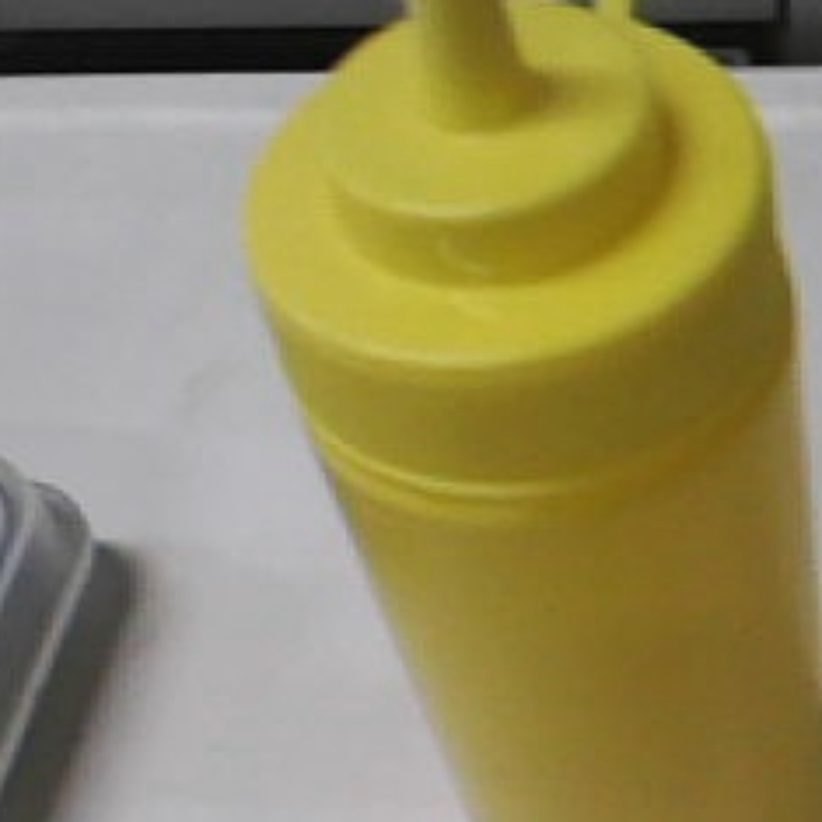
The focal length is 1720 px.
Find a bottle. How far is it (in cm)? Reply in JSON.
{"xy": [515, 246], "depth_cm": 17.6}
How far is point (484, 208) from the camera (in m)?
0.174
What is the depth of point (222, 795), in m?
0.343
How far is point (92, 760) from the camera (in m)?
0.350
